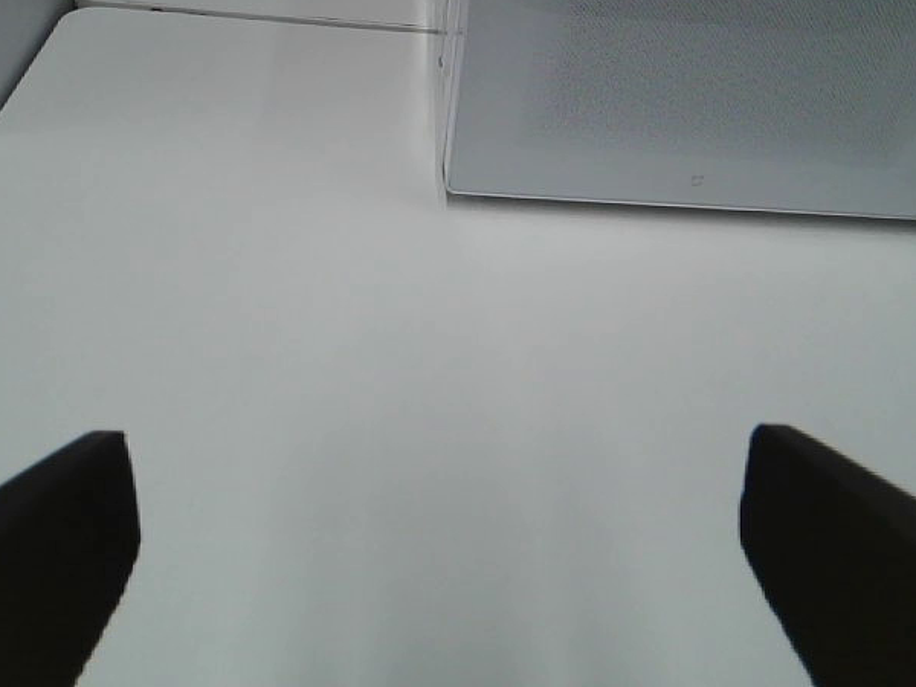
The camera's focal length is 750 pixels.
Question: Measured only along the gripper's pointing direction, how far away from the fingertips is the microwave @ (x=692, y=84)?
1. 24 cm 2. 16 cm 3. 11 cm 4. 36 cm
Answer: 4

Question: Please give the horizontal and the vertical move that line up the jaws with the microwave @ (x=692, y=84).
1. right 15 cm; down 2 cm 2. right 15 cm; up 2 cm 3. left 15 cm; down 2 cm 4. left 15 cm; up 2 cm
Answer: 2

